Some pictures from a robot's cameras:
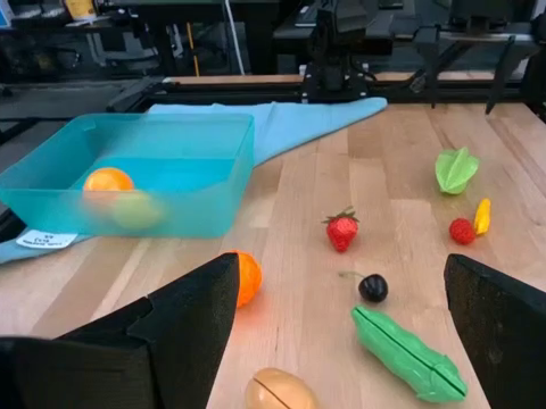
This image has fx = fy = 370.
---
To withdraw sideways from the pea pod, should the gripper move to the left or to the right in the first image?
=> left
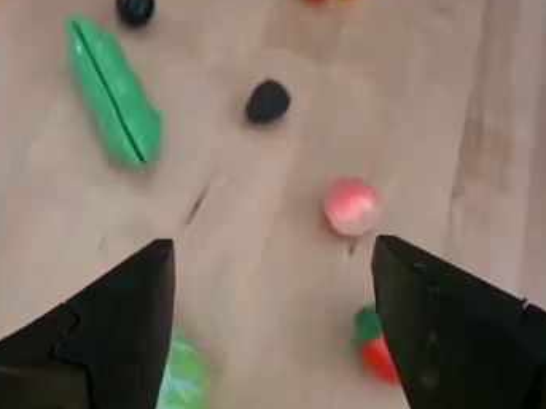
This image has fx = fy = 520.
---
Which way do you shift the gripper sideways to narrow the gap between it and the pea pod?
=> left
